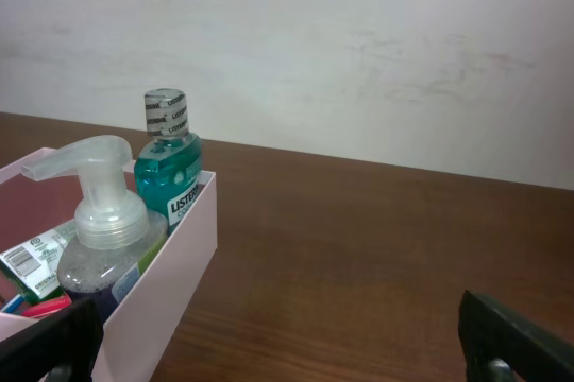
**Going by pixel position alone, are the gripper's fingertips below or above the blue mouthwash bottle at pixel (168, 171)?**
below

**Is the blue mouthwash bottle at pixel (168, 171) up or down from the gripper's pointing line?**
down

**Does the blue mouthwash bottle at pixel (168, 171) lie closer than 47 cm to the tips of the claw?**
yes

